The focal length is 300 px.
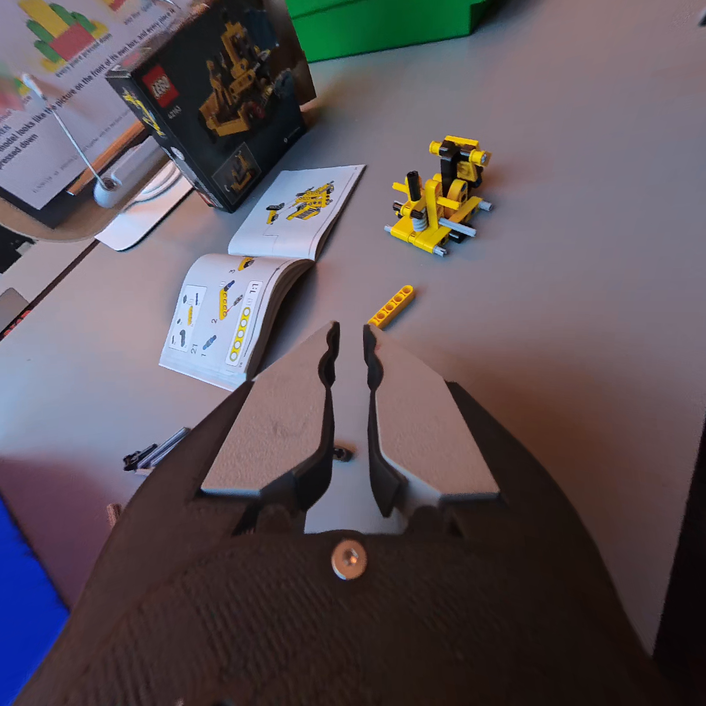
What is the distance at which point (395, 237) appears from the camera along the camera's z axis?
8.97 inches

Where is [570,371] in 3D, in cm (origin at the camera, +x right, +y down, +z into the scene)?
(10.8, 0.9, 14.7)

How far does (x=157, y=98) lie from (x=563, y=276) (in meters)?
0.322

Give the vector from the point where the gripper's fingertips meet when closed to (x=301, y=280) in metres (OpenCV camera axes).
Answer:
(-0.041, -0.044, 0.087)

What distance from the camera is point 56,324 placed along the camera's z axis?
0.329 metres

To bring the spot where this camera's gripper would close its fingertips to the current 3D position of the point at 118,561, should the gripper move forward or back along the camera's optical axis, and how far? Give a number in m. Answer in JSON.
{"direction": "back", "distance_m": 0.099}

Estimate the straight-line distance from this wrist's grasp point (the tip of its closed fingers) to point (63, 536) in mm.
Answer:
240

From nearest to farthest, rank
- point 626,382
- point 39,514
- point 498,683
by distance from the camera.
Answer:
point 498,683 → point 626,382 → point 39,514

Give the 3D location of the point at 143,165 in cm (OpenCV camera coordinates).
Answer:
(-20.0, -17.9, 28.3)

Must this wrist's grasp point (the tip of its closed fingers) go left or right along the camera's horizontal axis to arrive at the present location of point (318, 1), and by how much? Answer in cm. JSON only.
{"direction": "left", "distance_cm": 4.3}

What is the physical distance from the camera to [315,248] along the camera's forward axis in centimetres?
24.1

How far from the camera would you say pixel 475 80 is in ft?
0.952

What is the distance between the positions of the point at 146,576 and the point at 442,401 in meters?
0.076

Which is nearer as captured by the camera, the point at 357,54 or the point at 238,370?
the point at 238,370

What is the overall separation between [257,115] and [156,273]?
19.2cm

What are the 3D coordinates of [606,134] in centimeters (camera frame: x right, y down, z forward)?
(17.9, -15.4, 20.8)

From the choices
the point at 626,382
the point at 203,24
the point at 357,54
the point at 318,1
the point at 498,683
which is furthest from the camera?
the point at 357,54

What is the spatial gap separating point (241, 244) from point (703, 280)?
314mm

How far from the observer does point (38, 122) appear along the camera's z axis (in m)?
0.250

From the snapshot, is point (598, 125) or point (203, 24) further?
point (203, 24)

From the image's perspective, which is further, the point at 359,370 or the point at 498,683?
the point at 359,370

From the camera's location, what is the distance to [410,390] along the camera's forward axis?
91 mm

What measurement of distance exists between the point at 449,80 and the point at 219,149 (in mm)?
243

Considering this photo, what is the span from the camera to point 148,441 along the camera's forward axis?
0.212 m

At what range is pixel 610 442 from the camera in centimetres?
13.0

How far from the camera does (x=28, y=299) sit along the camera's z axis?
0.381 meters

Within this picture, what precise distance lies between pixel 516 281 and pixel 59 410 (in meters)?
0.376
